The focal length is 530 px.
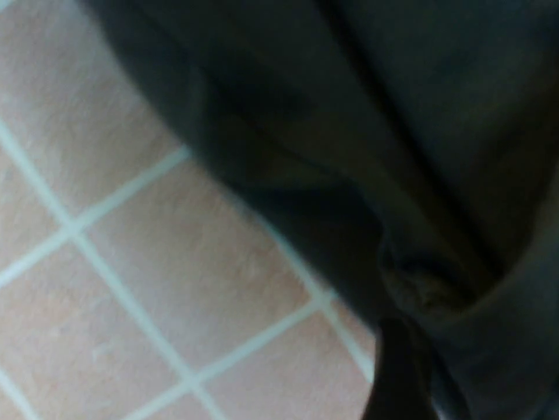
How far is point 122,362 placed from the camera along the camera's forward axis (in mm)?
134

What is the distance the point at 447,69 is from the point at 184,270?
76mm

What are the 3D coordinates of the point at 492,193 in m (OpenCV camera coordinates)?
(0.049, -0.004, 0.120)

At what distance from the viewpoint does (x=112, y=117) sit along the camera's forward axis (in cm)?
12.3

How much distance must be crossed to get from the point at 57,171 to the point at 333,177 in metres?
0.064

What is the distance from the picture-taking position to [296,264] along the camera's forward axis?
5.06 inches

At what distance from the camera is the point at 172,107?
12.3cm

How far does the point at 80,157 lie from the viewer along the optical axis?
0.409 feet

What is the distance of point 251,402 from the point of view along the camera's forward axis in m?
0.134

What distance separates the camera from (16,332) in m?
0.134

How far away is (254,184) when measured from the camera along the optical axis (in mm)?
123

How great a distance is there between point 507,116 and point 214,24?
6.8 cm

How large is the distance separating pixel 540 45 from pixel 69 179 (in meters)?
0.110

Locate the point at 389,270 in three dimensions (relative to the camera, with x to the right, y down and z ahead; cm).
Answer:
(2.6, 1.4, 12.5)

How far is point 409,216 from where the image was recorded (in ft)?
0.395

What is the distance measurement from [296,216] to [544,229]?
0.185 ft

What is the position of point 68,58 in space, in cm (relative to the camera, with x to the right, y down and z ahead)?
(-4.6, -3.4, 12.1)

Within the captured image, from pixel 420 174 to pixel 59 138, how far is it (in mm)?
83
